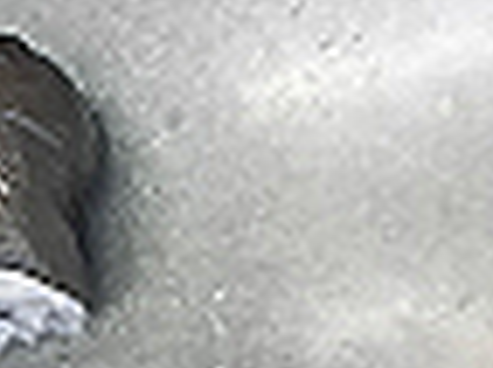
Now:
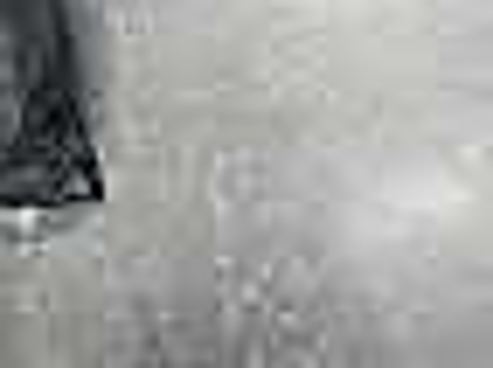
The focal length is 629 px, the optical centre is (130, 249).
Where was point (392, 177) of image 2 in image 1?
[350, 316]
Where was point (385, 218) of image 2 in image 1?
[345, 346]
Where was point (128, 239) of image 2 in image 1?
[143, 350]
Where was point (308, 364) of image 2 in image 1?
out of view
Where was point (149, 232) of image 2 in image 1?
[163, 345]
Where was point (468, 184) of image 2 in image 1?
[402, 327]
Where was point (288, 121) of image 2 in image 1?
[274, 270]
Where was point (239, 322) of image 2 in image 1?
out of view
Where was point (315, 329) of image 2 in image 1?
out of view
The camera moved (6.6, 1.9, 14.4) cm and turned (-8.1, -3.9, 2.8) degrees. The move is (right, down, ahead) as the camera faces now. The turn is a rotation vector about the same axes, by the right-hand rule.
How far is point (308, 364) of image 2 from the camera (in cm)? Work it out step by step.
Same point in image 1: out of view, so can't triangulate
Depth ≈ 44.9 cm
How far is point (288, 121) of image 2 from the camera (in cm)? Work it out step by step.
Same point in image 1: (274, 270)
Lens distortion: small
With the camera's turn undone = (274, 270) rotated by (8.1, 3.9, -2.8) degrees = (320, 172)
Disparity in y = 172 - 121 = 51 px
Pixels from centre = 172 - 249 = -77 px
Depth = (focal length * move down - pixels from centre * move ahead) / disparity = (629 * 1.9 - (-77) * 14.4) / 51 = (1195.1 - (-1108.8)) / 51 = 2303.9 / 51 = 45.2 cm
